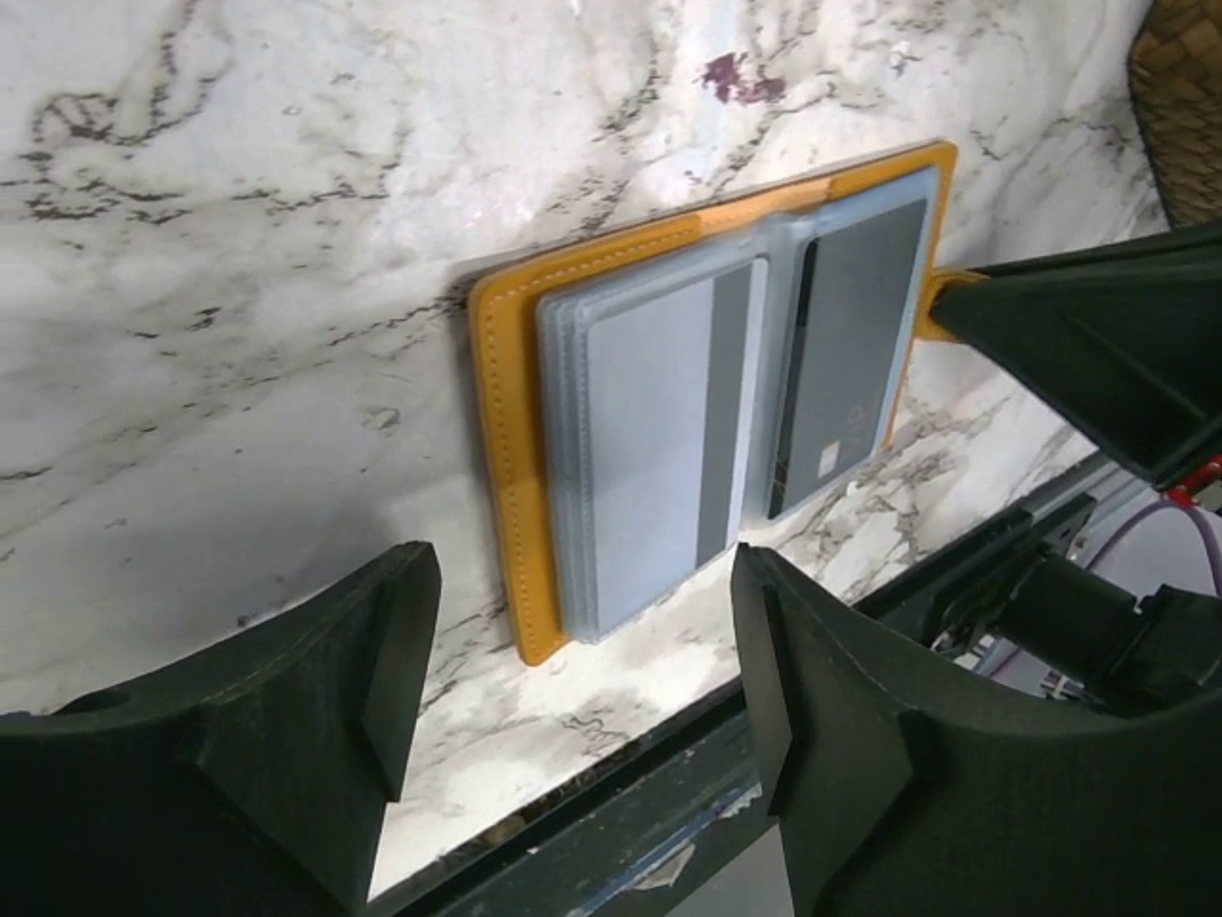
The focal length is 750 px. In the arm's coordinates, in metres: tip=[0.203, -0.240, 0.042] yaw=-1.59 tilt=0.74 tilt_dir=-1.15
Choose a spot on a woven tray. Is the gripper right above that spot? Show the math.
Woven tray: at (1177, 48)
Going straight down, the gripper lands at: (517, 508)
Error right in the picture ≈ 0.262 m
Error up in the picture ≈ 0.077 m
Picture right, in the arm's axes = (cos(yaw), sin(yaw)) = (cos(-1.59), sin(-1.59)) = (-0.019, -1.000)
Picture up, in the arm's axes = (-sin(yaw), cos(yaw)) = (1.000, -0.019)
Move = error right * picture right + error up * picture up = 0.262 * (-0.019, -1.000) + 0.077 * (1.000, -0.019) = (0.072, -0.263) m
New position = tip + move = (0.203, -0.240) + (0.072, -0.263) = (0.275, -0.503) m
Distance to move = sqrt(0.072^2 + (-0.263)^2) = 0.273 m
Lined up (within 0.02 m)? 0.273 >= 0.02, so no
